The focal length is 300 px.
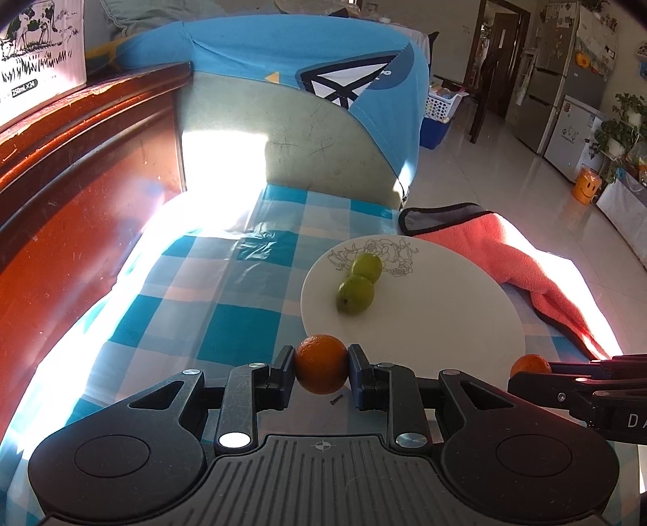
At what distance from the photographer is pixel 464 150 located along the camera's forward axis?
1.74 m

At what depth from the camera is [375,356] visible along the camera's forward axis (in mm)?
221

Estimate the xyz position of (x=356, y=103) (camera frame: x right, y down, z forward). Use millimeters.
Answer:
(37, -203, 304)

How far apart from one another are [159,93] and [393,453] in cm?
35.3

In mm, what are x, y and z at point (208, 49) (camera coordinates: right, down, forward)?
(-139, -277, 264)

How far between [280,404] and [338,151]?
32.6cm

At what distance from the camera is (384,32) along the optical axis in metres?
0.25

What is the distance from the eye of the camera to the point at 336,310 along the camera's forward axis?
0.796 feet

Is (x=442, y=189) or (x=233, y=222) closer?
(x=233, y=222)

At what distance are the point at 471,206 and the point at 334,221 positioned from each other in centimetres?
18.7

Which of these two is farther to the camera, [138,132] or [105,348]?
[138,132]

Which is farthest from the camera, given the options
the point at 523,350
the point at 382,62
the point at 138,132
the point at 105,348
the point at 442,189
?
the point at 442,189

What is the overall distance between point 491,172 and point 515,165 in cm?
52.5

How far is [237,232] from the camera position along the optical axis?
320mm

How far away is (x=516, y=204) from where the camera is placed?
52.19 inches

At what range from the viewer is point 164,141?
30.6cm

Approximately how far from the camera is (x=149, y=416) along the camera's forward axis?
0.06m

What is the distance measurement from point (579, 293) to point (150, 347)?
20.12 inches

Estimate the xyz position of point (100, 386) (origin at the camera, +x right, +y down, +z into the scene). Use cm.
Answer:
(-17.0, 8.1, 17.3)

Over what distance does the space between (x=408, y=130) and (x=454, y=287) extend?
195mm

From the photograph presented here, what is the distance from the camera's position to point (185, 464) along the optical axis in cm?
5.0

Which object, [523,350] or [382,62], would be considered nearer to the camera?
[523,350]

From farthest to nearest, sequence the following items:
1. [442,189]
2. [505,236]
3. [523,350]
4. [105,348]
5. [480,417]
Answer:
[442,189] → [505,236] → [523,350] → [105,348] → [480,417]
